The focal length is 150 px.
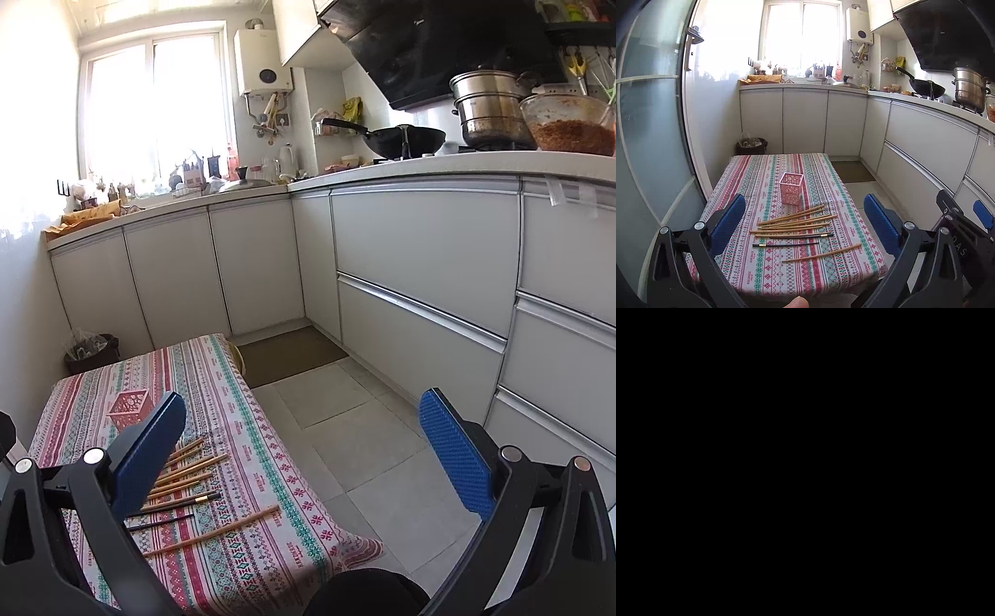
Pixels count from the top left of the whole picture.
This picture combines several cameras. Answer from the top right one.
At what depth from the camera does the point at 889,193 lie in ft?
3.203

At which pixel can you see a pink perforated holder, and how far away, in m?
[791,191], 0.515 m

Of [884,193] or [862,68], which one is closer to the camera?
[884,193]

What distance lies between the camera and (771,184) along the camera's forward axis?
2.147 ft

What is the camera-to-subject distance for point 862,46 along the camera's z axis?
139.4 cm

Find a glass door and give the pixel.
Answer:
[651, 142]

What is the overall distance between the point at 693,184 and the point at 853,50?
81.70 inches

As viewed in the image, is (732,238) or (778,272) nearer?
(778,272)

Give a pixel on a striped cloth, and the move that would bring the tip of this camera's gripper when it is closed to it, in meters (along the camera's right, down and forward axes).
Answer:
(763,180), offset (-0.202, 0.087, 0.544)

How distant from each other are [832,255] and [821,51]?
2095 millimetres

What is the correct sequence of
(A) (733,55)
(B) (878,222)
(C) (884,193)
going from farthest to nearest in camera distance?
1. (C) (884,193)
2. (A) (733,55)
3. (B) (878,222)

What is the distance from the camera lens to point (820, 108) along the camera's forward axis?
50.62 inches

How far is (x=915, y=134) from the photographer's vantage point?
70.2cm

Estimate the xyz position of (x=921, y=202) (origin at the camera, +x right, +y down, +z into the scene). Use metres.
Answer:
(0.678, 0.278, 0.617)

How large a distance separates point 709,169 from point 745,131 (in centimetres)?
67.2

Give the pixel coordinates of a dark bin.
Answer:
(752, 145)

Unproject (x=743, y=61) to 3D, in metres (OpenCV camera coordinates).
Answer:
(-0.593, -0.892, 1.088)

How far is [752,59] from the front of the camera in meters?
1.325

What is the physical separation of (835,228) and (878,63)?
180.4cm

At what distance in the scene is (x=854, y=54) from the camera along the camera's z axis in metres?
1.488

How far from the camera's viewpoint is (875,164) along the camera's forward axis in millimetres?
1193

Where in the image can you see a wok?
(926, 87)
